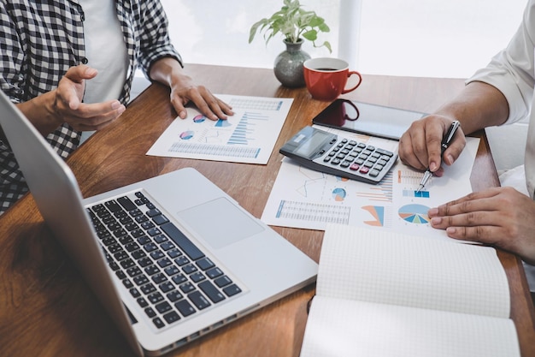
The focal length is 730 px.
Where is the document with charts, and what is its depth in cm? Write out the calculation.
Position in the image: (366, 199)
Edges: (267, 203), (470, 186)
Size in the image = √((470 − 267)² + (203 − 186)²) = 204 px
Physical size ≈ 27.2 cm
Distance from the camera = focal length × physical size ÷ size in the image = 730 × 27.2 ÷ 204 = 97.3 cm
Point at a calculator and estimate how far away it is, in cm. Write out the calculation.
Position in the image: (338, 155)
Edges: (285, 143), (391, 167)
Size in the image = √((391 − 285)² + (167 − 143)²) = 109 px
Physical size ≈ 15.5 cm
Distance from the camera = focal length × physical size ÷ size in the image = 730 × 15.5 ÷ 109 = 103.8 cm
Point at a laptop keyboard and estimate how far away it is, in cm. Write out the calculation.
Position in the image: (157, 260)
Edges: (97, 204), (207, 306)
Size in the image = √((207 − 97)² + (306 − 204)²) = 150 px
Physical size ≈ 17.4 cm
Distance from the camera = focal length × physical size ÷ size in the image = 730 × 17.4 ÷ 150 = 84.7 cm
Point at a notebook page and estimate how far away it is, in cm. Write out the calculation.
Position in the image: (412, 271)
Edges: (320, 258), (508, 287)
Size in the image = √((508 − 320)² + (287 − 258)²) = 190 px
Physical size ≈ 21.0 cm
Distance from the camera = focal length × physical size ÷ size in the image = 730 × 21.0 ÷ 190 = 80.7 cm
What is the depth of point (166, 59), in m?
1.39
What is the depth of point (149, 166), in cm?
106.9
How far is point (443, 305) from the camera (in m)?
0.79
